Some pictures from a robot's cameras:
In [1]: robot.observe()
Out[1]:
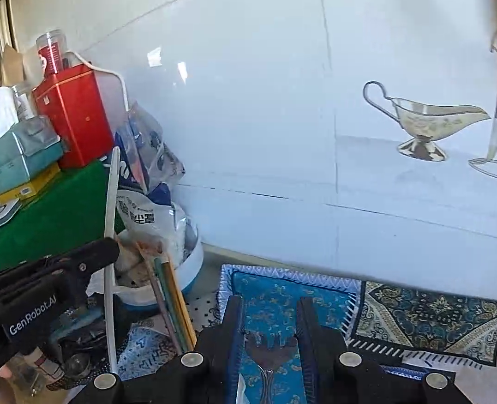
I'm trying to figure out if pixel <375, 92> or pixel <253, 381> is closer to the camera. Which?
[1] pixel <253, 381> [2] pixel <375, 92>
2

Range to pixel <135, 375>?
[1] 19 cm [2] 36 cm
2

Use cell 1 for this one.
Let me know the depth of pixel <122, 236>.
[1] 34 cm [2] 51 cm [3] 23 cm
2

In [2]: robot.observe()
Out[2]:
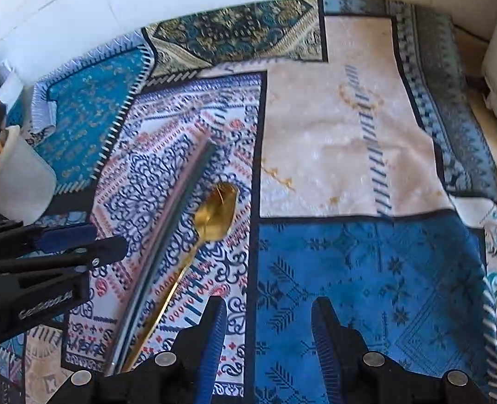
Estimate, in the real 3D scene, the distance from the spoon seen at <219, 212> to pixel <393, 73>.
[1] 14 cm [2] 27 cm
2

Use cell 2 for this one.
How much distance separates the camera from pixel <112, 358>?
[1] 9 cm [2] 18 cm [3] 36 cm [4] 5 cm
2

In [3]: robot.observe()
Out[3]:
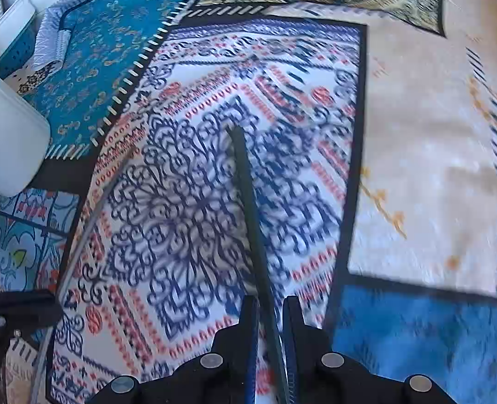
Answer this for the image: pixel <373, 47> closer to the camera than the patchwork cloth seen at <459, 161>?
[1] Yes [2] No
2

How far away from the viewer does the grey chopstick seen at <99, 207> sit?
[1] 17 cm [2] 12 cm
1

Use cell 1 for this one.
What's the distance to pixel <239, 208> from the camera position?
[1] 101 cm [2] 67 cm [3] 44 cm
3

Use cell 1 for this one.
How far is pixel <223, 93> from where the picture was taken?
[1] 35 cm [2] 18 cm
1

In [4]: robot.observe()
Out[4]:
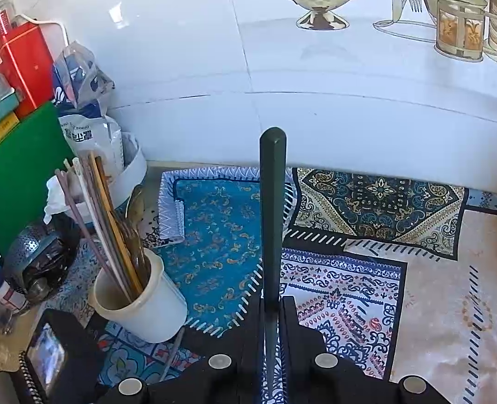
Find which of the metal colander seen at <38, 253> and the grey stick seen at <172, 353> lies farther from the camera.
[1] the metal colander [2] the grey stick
1

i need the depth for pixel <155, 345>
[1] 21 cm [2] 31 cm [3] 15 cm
2

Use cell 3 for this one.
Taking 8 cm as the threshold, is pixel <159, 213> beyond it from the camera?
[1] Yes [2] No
1

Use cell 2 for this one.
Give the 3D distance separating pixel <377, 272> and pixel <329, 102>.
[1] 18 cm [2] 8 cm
1

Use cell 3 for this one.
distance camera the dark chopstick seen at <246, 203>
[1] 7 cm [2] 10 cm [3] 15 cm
3

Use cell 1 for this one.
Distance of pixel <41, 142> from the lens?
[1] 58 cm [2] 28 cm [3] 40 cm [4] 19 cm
3

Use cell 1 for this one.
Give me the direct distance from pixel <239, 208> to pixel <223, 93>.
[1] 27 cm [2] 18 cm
2

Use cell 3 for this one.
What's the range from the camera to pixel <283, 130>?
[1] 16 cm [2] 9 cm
1

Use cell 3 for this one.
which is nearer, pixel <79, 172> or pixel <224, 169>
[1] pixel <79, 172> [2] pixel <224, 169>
2

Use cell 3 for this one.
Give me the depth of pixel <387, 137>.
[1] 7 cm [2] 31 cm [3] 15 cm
3

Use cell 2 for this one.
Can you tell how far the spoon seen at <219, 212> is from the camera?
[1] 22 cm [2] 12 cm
1

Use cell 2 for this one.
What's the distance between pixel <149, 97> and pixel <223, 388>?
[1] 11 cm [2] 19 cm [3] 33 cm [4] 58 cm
3

